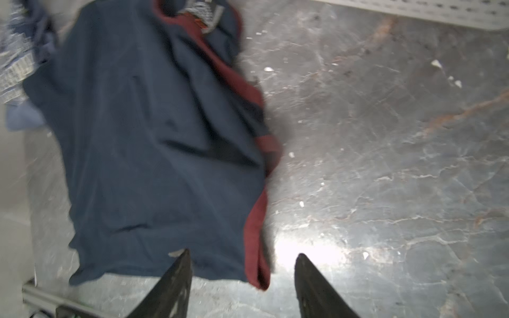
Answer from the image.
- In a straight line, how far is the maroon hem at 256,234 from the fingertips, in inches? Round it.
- approximately 4 in
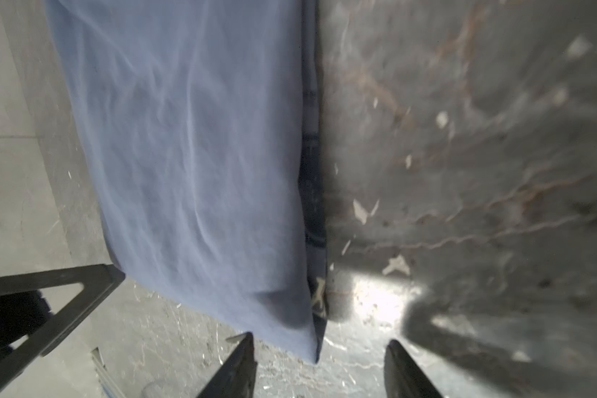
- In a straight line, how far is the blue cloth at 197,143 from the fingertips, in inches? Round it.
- approximately 4 in
